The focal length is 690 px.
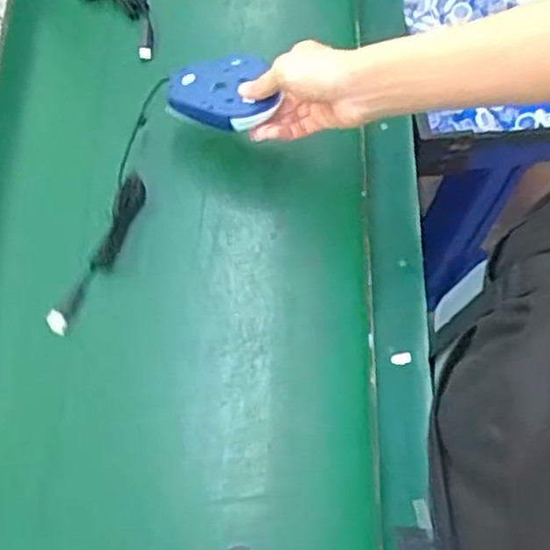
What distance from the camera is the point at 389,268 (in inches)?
25.60

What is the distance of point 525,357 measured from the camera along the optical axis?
0.362 meters

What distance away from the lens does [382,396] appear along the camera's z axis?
611 mm

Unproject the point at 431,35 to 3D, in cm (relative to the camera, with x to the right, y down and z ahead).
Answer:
(10.9, -16.8, 49.8)

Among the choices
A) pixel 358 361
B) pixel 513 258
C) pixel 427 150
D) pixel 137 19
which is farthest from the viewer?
pixel 427 150

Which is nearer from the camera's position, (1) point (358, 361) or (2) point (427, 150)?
(1) point (358, 361)

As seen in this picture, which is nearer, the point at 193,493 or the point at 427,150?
the point at 193,493

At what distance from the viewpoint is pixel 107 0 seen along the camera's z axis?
76.6 cm

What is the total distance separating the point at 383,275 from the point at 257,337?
132 mm

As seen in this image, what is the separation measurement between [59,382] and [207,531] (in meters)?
0.182

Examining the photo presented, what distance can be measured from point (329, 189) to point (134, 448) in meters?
0.308

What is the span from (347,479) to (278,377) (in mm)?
104

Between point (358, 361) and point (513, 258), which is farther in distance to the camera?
point (358, 361)

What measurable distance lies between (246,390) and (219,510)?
10.4 centimetres

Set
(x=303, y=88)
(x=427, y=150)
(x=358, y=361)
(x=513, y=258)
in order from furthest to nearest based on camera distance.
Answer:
1. (x=427, y=150)
2. (x=358, y=361)
3. (x=303, y=88)
4. (x=513, y=258)

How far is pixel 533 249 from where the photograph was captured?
446 mm

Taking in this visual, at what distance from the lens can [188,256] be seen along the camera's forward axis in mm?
660

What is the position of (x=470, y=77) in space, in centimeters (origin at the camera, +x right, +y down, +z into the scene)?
(13.4, -13.6, 48.9)

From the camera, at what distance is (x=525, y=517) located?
0.361 m

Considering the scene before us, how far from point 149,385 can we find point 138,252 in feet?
0.438

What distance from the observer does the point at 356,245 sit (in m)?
0.661

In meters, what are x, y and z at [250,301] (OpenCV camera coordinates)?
(-0.023, 0.024, 0.639)

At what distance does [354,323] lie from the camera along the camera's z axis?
63.5cm
